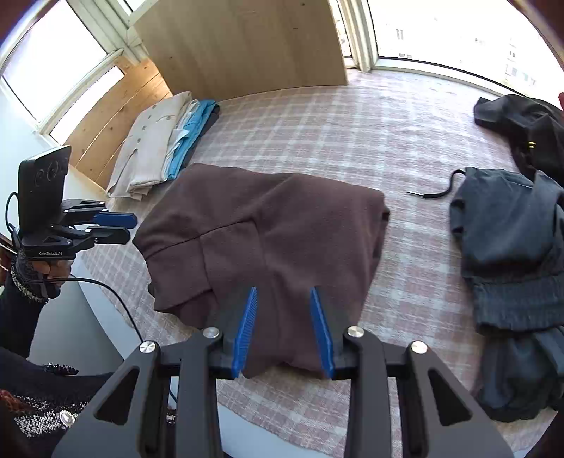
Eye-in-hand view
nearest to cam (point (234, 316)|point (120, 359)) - Point (234, 316).
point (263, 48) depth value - 0.352 m.
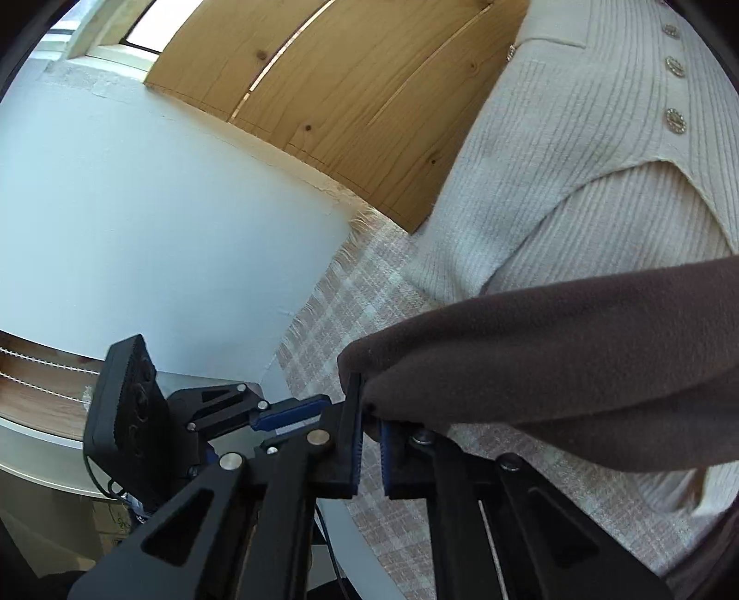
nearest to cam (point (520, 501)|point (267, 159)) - Point (520, 501).
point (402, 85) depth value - 0.172 m.
